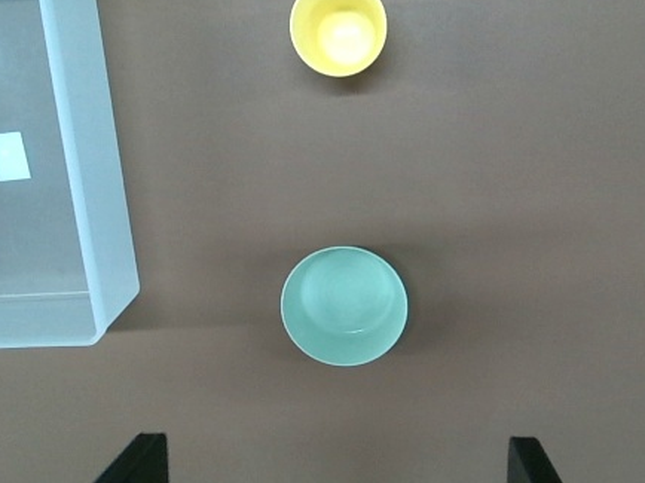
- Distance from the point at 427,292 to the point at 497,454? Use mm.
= 202
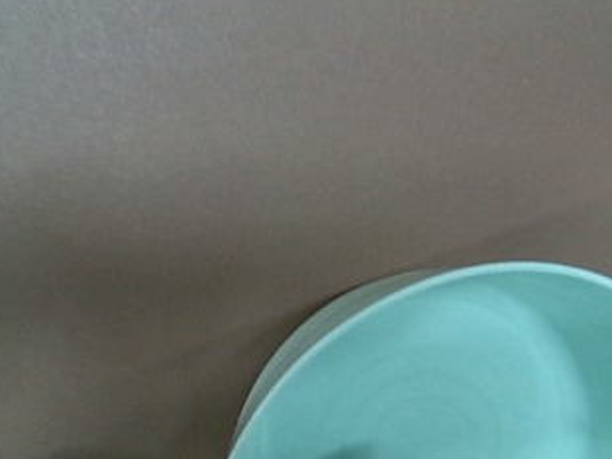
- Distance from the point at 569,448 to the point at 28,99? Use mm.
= 161
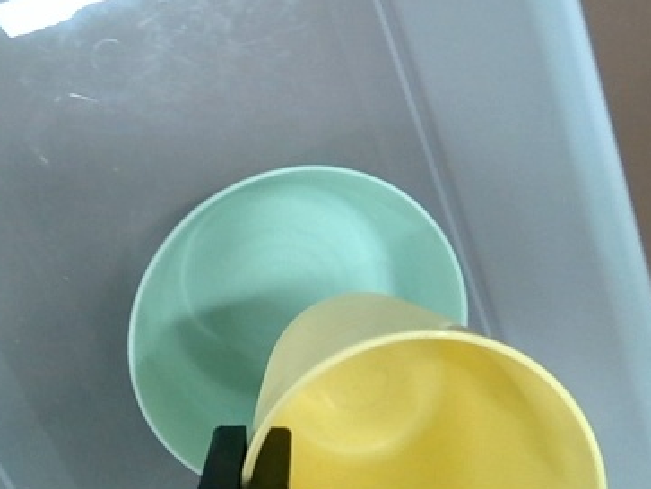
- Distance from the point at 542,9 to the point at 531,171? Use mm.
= 59
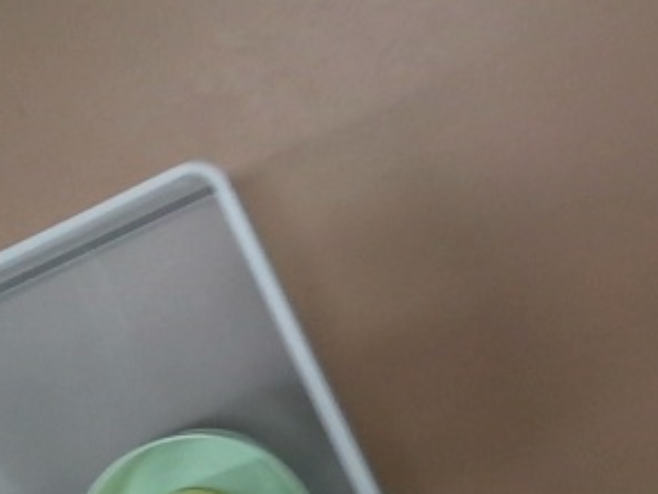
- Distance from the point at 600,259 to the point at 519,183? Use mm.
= 61
